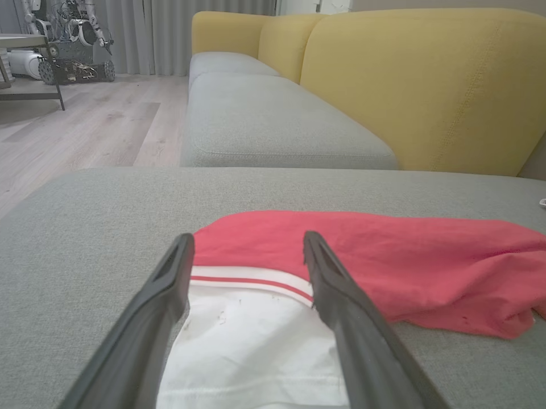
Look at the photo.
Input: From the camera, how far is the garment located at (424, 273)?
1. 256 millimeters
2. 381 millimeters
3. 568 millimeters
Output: 1. 256 millimeters
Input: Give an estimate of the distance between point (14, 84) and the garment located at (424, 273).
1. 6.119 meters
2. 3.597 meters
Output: 2. 3.597 meters
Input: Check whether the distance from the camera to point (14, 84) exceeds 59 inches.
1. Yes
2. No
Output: 1. Yes
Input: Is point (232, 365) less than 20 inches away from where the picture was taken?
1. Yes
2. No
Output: 1. Yes
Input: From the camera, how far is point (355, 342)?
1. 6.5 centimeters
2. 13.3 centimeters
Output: 1. 6.5 centimeters
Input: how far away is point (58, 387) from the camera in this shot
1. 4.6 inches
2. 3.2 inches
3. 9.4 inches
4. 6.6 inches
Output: 4. 6.6 inches
